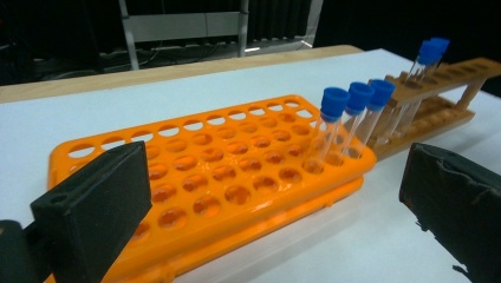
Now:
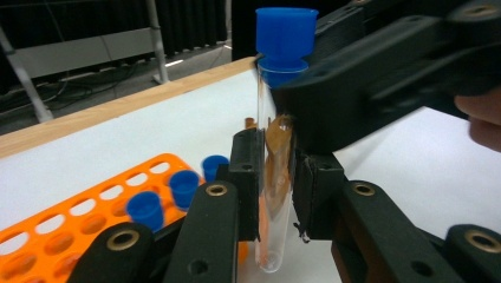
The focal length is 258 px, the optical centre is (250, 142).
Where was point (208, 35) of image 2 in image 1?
[288, 29]
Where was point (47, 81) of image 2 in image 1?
[142, 48]
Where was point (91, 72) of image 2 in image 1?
[178, 46]
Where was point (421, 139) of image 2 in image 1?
out of view
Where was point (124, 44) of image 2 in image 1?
[214, 24]
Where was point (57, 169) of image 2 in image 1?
[193, 96]
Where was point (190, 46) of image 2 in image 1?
[269, 36]
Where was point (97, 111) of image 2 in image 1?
[213, 64]
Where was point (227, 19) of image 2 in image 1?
[310, 15]
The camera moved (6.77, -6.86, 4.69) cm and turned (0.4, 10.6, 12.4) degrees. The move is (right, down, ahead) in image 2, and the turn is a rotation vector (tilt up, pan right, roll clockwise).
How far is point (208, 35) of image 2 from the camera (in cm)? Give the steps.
In image 1: (288, 29)
Lens distortion: small
Corrected for the turn = (288, 29) rotated by (-0.4, -10.6, -12.4) degrees = (216, 31)
Parallax in x = 216 - 208 = 8 px, too small to triangulate
Estimated depth ≈ 245.5 cm
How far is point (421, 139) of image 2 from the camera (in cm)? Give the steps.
In image 1: out of view, so can't triangulate
Estimated depth ≈ 37.2 cm
